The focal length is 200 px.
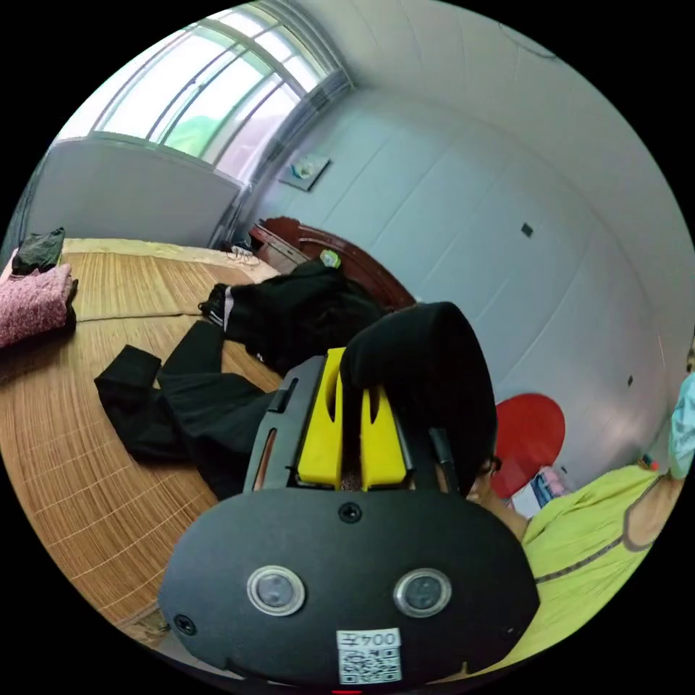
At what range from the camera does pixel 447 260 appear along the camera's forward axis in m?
1.567

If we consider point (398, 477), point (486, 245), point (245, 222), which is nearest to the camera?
point (398, 477)

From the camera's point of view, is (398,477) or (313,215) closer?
(398,477)

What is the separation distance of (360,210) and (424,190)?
0.650 meters

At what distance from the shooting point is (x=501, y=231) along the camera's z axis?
1312 mm

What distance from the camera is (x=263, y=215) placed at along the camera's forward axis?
6.757 ft

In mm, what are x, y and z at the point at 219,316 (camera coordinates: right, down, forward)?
(-544, -158, 749)

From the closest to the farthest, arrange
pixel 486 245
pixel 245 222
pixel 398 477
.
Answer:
pixel 398 477 < pixel 486 245 < pixel 245 222

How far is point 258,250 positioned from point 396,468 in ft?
7.973

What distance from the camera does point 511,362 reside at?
59.89 inches

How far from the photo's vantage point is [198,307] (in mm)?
755

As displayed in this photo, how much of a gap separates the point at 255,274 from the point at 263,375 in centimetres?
119.1

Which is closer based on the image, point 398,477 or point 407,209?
point 398,477

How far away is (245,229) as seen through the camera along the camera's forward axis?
2121 mm

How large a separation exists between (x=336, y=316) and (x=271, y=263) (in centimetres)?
142.4

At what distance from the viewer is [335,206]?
179.1 cm

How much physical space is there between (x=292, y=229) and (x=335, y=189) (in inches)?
24.78

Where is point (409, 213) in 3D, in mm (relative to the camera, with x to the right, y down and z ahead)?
(548, -1288, 1573)

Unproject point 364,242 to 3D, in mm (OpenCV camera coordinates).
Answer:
(142, -1065, 1787)

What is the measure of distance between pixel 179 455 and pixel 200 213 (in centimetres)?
245.9

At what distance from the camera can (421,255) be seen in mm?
1638

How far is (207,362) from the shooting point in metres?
0.557
